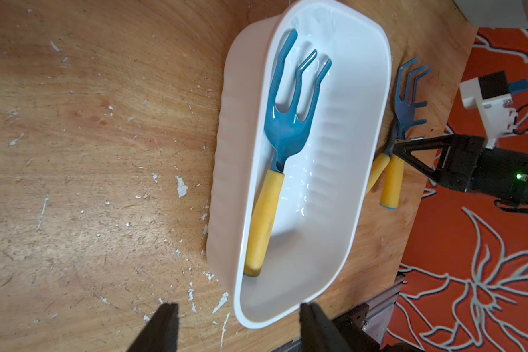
[request] how far is the shallow white plastic tub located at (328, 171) away from the gripper tips
I need it in inches.
[reply] 9.3 inches.
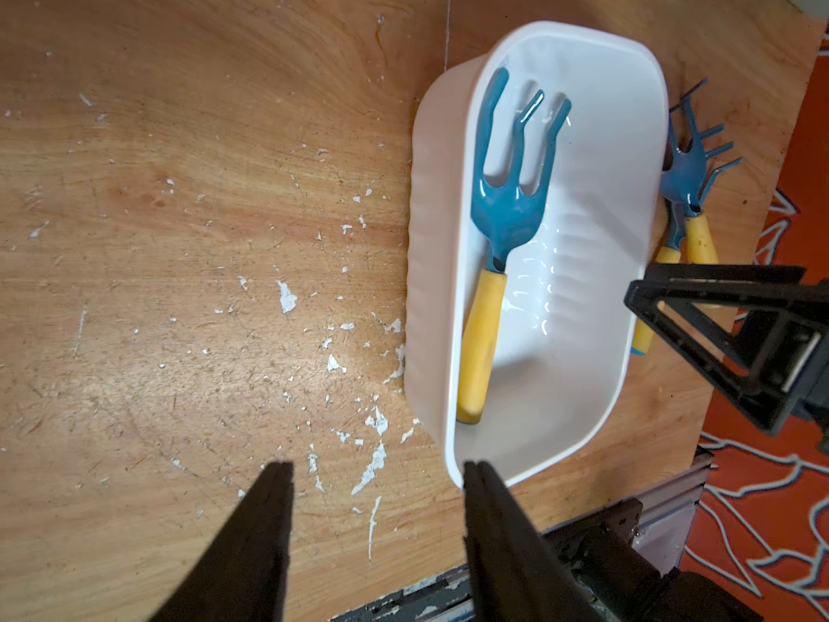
[request] how far is the shallow white plastic tub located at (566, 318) away from the gripper tips
I need it in inches.
[reply] 10.4 inches.
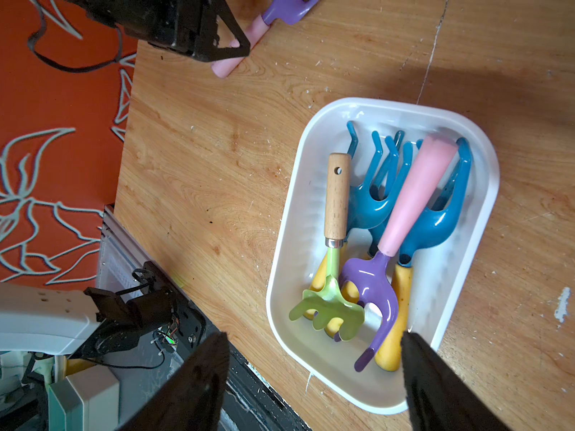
[request] how far is the yellow handle located at (387, 358) away from the gripper tips
I need it in inches.
[reply] 7.0 inches.
